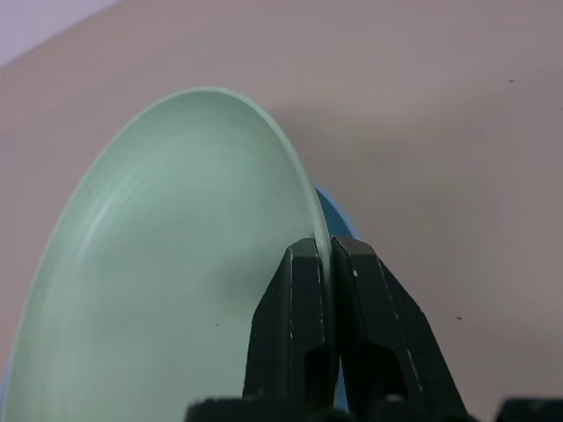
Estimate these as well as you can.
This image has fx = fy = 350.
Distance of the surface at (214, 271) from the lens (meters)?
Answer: ~0.140 meters
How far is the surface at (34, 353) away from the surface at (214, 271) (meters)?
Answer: ~0.130 meters
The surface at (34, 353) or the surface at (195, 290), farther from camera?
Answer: the surface at (34, 353)
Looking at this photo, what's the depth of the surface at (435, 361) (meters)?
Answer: ~0.061 meters
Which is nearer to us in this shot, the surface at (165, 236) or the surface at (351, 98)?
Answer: the surface at (165, 236)
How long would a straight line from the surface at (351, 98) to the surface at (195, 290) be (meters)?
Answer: ~0.147 meters
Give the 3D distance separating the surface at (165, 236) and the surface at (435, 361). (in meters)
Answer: ~0.136 meters
